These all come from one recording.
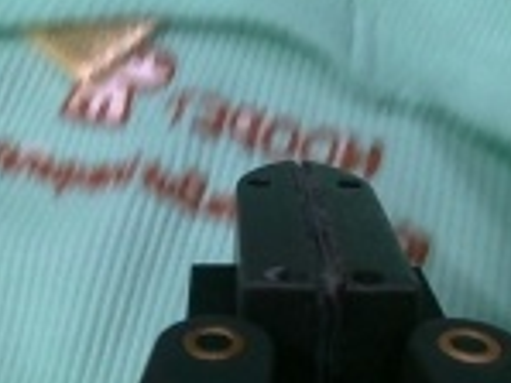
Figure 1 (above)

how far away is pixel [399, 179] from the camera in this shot 0.135 meters.
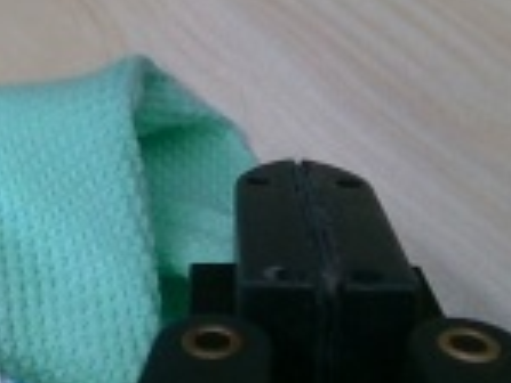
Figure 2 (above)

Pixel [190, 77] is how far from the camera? 0.160 meters.
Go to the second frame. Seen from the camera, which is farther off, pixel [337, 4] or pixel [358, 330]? Pixel [337, 4].
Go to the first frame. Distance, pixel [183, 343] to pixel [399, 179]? 0.076 meters.
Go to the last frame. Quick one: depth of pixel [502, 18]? 0.162 meters.
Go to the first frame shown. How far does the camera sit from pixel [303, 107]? 0.150 meters.
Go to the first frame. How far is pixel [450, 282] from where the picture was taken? 0.122 meters.
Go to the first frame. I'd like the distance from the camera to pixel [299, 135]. 0.145 meters.
